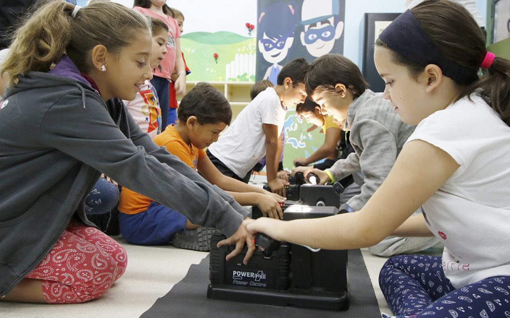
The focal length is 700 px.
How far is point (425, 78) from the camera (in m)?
1.533
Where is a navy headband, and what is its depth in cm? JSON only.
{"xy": [421, 48], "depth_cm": 151.7}
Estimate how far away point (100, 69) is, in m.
1.808
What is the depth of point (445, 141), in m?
1.397
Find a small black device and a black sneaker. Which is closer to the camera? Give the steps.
Small black device: at (282, 271), depth: about 174.9 cm
Black sneaker: at (193, 239), depth: about 244.4 cm
Depths: 174.9 < 244.4
Closer: small black device
